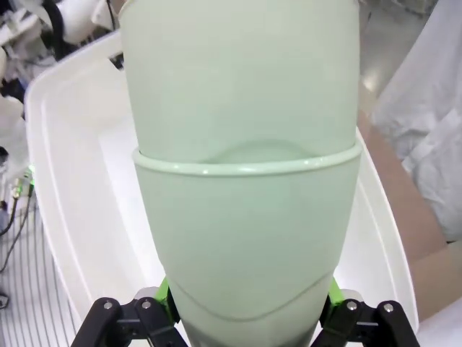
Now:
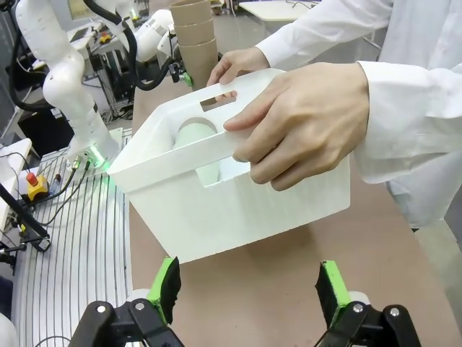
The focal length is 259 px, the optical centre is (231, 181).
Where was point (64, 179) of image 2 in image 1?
[10, 208]
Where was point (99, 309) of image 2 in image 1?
on the gripper
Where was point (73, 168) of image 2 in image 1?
[15, 197]
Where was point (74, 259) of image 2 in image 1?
[39, 319]
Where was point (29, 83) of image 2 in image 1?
out of view
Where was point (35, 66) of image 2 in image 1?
out of view
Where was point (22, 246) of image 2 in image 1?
out of view
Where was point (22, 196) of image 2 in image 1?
out of view
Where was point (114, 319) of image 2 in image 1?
on the gripper
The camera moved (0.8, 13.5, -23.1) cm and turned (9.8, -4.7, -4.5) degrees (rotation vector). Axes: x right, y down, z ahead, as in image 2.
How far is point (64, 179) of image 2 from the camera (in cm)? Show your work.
Match in image 1: (10, 208)
Lens distortion: too large to triangulate
Estimated depth: about 83.3 cm
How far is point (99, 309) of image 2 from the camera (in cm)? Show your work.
Match in image 1: it moves with the camera, so can't triangulate
Estimated depth: about 8.1 cm
